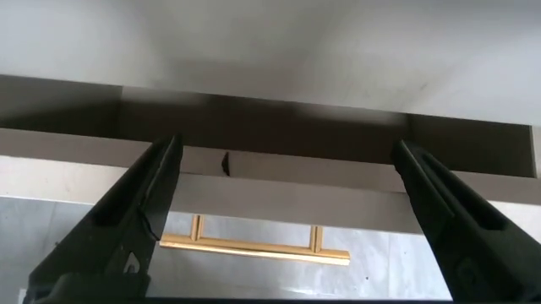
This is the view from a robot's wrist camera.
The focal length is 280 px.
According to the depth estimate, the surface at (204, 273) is 61 cm from the camera.
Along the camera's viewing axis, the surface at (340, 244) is 63 cm out.
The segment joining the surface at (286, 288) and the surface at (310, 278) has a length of 6 cm.
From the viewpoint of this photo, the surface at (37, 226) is 63 cm away.
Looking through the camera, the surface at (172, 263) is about 61 cm away.
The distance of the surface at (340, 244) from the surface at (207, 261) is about 30 cm.
